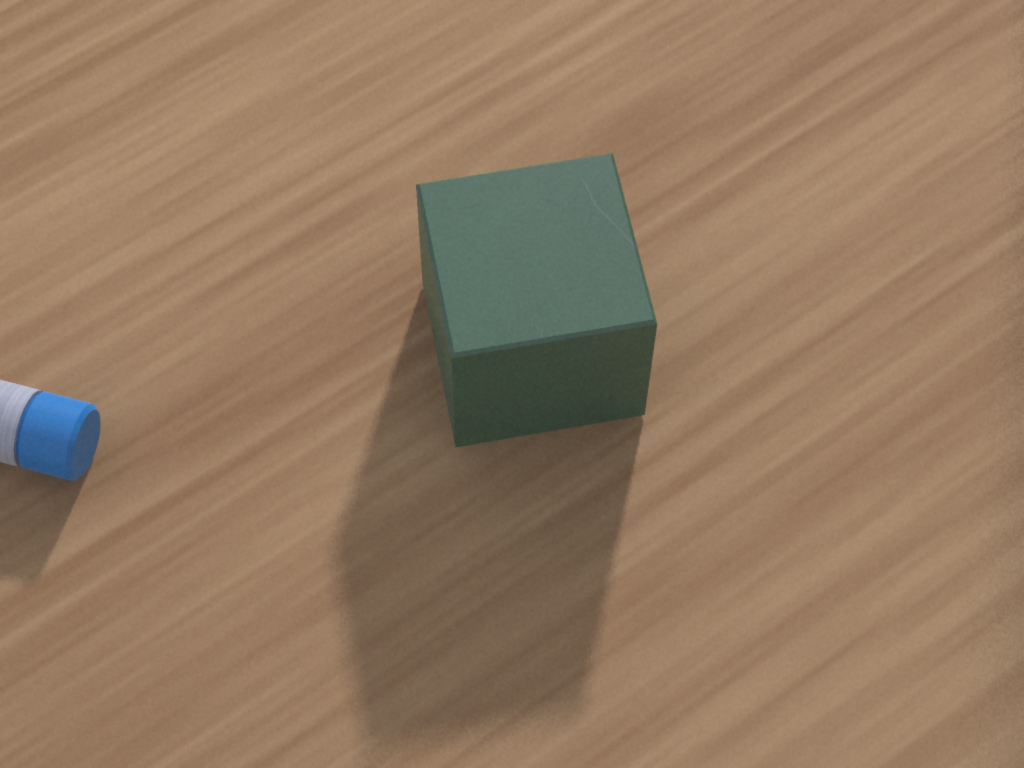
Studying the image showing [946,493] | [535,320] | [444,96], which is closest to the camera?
[535,320]

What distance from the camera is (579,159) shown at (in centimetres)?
41.2

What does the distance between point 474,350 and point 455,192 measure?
36mm

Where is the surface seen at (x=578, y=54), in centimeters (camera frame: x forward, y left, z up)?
(47.5, -1.6, 7.7)

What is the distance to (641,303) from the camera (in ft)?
1.30

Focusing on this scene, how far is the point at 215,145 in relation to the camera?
462 millimetres

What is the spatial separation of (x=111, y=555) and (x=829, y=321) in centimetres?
16.0

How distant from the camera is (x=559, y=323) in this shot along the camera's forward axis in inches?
15.53

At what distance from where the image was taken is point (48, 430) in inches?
16.17

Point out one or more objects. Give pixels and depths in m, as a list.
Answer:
- block [535, 299]: 0.397 m

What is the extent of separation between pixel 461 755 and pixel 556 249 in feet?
0.33

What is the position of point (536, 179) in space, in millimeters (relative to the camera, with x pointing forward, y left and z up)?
(410, -5, 41)

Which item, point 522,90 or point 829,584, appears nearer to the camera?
point 829,584

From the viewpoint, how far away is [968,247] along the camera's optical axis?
1.479 feet

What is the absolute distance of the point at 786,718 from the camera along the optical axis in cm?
40.0

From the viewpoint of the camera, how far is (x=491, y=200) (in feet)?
1.34

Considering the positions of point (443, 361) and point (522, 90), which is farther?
point (522, 90)

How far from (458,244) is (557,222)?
20 millimetres
